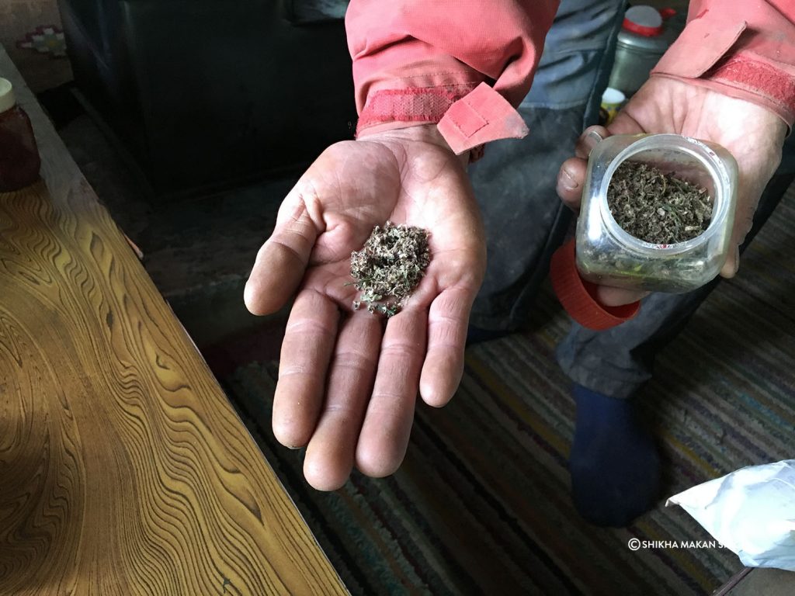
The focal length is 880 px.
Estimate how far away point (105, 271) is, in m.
0.60
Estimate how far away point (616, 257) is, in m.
0.51
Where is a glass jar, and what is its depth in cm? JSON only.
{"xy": [641, 255], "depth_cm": 50.0}
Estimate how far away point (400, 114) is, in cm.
57.1
